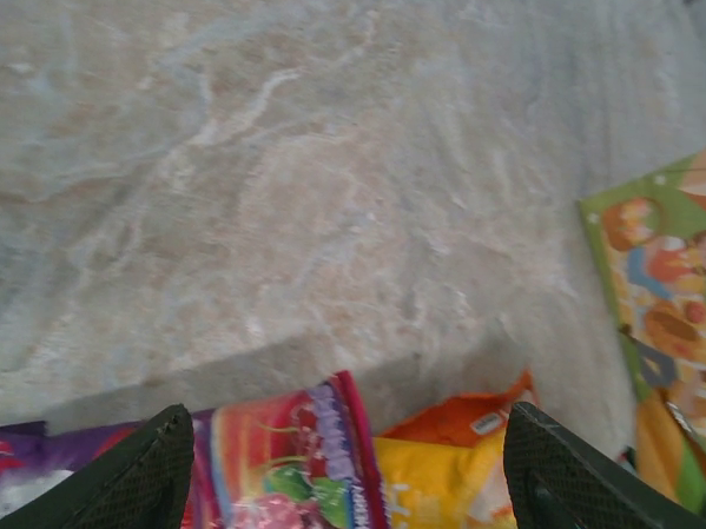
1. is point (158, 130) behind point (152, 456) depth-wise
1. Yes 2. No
1. Yes
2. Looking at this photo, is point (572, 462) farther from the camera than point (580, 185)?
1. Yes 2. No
2. No
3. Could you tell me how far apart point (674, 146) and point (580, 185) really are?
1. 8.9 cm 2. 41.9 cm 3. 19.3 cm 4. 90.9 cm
3. 19.3 cm
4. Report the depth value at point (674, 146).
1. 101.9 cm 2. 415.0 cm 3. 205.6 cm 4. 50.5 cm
4. 50.5 cm
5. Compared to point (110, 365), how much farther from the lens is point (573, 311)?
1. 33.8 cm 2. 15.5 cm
2. 15.5 cm
